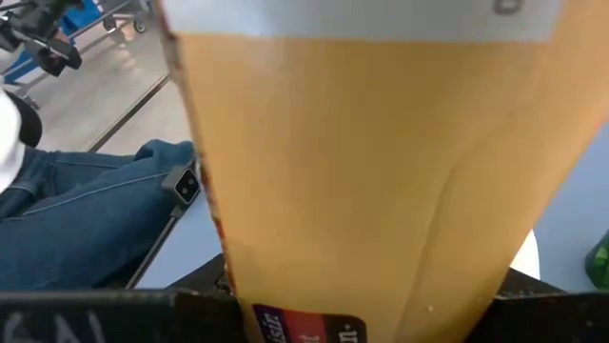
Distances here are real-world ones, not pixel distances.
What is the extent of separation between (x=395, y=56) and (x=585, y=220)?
459 millimetres

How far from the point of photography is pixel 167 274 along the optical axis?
41.9 cm

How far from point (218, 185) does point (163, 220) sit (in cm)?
53.2

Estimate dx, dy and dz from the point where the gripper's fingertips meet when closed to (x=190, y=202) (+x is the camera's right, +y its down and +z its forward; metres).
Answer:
(-0.194, 0.028, 0.382)

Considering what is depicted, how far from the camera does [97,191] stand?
0.546 metres

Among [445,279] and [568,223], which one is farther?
[568,223]

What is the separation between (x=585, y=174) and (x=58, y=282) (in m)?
0.843

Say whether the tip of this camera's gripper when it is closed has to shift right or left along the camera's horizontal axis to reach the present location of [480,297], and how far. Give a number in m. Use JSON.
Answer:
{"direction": "right", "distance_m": 0.022}

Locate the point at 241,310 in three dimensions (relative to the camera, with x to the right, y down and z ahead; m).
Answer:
(-0.012, 0.026, 0.059)

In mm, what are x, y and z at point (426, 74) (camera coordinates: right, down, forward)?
(16, -13, 40)

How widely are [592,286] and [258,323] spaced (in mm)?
407

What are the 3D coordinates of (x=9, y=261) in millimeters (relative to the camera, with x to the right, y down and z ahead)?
(-500, 148, 512)

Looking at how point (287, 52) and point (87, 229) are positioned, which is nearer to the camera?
point (287, 52)

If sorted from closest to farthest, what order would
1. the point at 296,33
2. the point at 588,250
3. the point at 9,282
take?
the point at 296,33 < the point at 588,250 < the point at 9,282

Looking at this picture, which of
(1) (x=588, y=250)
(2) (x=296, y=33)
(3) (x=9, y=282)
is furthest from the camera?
(3) (x=9, y=282)

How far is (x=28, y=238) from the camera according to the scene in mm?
528

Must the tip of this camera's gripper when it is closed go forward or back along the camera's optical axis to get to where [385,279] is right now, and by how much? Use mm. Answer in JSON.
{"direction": "back", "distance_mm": 53}

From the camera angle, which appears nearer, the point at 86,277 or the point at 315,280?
the point at 315,280

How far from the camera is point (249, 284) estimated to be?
0.060 metres

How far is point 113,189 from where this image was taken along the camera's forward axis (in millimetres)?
540

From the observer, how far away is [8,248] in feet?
1.708

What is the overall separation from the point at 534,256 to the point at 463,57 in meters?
0.394

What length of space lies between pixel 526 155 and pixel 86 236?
25.41 inches

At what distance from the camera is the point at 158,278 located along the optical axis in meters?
0.418

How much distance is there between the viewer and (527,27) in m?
0.038

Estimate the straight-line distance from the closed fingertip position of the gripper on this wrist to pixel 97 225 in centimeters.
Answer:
56.1

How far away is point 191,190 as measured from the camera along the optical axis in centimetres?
49.0
